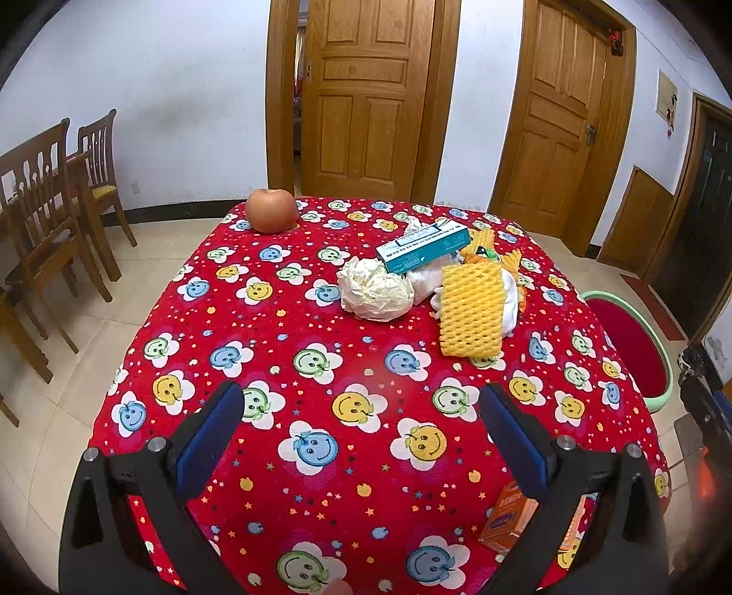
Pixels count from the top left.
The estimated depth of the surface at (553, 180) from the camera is 155.1 cm.
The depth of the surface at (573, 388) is 20.3 cm.
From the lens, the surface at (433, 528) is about 12.4 cm away.
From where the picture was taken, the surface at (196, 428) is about 7.0 cm away.
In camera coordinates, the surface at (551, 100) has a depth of 115.8 cm.
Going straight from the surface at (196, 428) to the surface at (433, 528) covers 14.5 cm.
